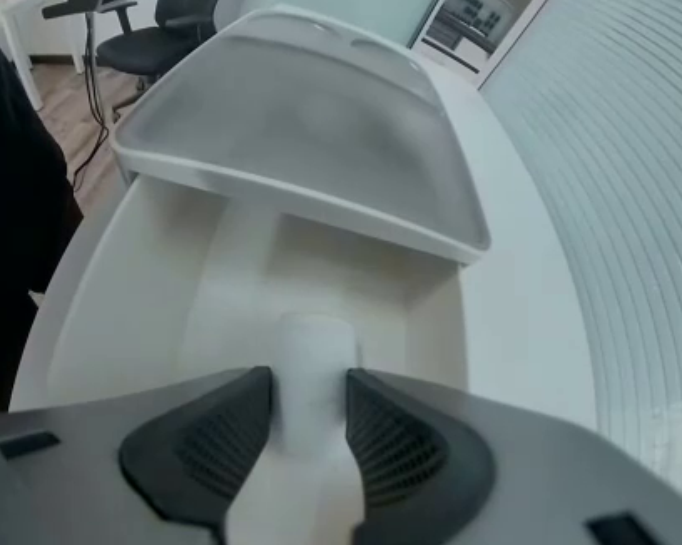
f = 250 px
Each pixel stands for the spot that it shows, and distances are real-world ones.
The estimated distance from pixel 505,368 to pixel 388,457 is 238 mm.
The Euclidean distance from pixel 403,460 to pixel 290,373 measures 58 mm.
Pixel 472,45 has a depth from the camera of 1336 mm.
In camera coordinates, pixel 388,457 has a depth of 87 mm.
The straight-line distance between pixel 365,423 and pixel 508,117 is 732 mm.
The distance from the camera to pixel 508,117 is 515 mm.
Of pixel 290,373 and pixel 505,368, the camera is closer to pixel 290,373.
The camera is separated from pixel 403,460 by 79 mm.
